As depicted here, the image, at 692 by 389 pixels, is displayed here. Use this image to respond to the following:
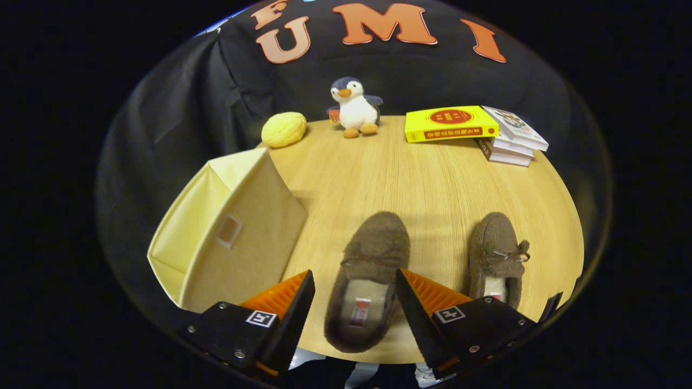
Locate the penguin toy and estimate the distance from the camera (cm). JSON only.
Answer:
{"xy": [354, 108], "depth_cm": 45.8}

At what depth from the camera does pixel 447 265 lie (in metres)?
0.231

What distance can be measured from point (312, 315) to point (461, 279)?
238mm

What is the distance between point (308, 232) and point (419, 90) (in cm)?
67.4

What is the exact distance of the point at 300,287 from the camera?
10.9 centimetres

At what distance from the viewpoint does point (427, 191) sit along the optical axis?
32.9cm

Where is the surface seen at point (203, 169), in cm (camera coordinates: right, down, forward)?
(-30.9, -7.6, 26.8)

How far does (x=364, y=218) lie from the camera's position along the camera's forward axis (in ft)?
1.050

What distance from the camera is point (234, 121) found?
2.463 ft

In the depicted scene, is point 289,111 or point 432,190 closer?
point 432,190

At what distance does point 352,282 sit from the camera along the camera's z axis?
0.164m

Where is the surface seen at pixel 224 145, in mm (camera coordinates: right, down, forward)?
(-740, -376, 789)

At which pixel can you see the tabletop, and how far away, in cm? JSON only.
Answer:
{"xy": [432, 178], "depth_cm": 34.8}

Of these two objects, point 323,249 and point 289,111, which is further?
point 289,111

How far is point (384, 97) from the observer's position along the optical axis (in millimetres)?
590

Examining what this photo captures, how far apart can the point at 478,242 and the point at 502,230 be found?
0.041 metres

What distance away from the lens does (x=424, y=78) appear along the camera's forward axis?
1.491 feet

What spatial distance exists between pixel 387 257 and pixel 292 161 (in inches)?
16.90

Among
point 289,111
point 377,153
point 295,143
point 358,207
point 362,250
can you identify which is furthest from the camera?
point 289,111
